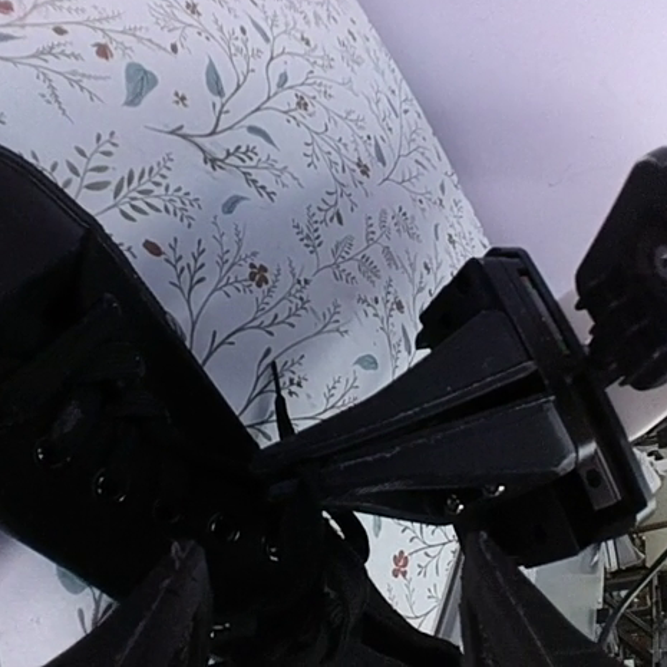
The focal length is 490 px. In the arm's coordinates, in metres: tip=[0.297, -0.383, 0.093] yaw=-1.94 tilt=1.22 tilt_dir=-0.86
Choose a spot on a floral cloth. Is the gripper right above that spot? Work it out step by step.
Floral cloth: at (231, 121)
Going straight down, the gripper lands at: (126, 552)
Gap right in the image ≈ 0.012 m
Gap up in the image ≈ 0.224 m
Image right, in the arm's axes = (cos(yaw), sin(yaw)) = (cos(-1.94), sin(-1.94)) = (-0.361, -0.933)
Image up, in the arm's axes = (-sin(yaw), cos(yaw)) = (0.933, -0.361)
Move = gap right * image right + gap up * image up = 0.012 * (-0.361, -0.933) + 0.224 * (0.933, -0.361) = (0.205, -0.092) m
Target = tip + move = (0.297, -0.383) + (0.205, -0.092) = (0.502, -0.475) m
Distance to move = sqrt(0.205^2 + (-0.092)^2) = 0.225 m
Lined up (within 0.02 m)? 0.225 >= 0.02, so no
